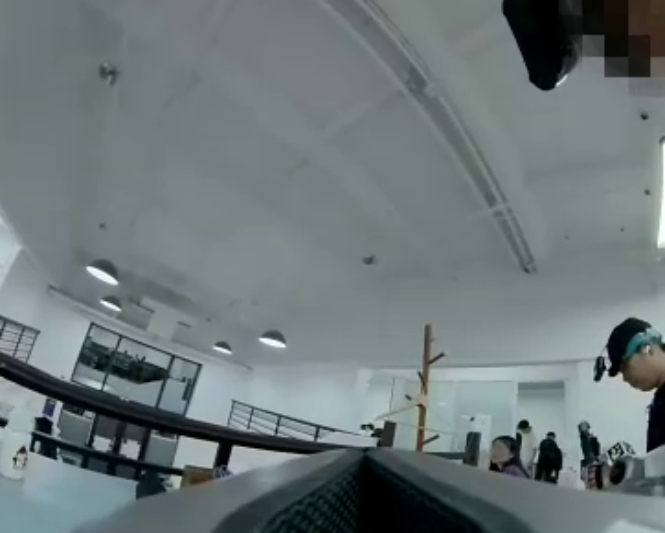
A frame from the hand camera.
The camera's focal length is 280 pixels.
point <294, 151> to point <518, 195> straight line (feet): 8
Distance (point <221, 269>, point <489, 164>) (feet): 16
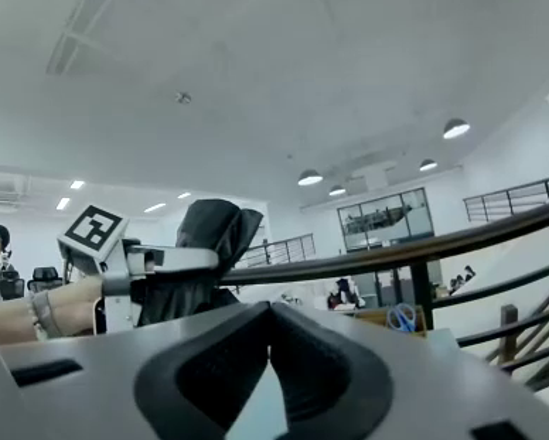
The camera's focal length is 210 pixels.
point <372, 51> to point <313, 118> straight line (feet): 6
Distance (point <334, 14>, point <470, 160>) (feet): 20
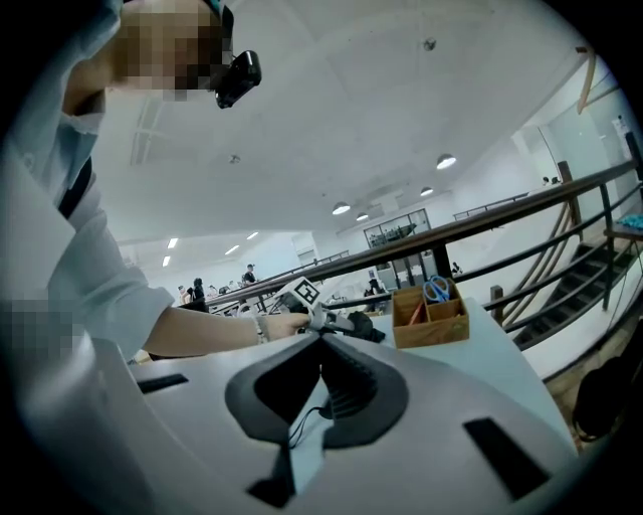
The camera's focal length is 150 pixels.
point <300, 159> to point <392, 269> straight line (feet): 23
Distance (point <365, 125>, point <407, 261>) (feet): 22
